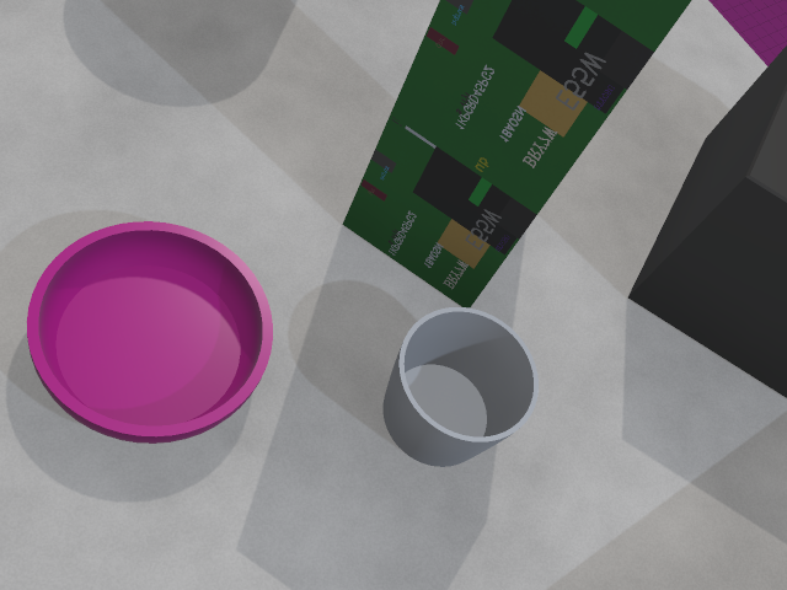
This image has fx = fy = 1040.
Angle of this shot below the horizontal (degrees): 57
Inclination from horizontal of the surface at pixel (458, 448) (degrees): 84
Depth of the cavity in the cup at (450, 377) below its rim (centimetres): 3.2
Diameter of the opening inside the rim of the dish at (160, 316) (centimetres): 6.7
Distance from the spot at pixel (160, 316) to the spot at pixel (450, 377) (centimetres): 9.9
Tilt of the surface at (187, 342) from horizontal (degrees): 0
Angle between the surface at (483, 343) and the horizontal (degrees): 83
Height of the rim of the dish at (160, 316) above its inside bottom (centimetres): 1.4
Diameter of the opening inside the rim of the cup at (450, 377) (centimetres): 4.2
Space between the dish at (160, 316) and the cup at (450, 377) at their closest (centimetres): 3.9
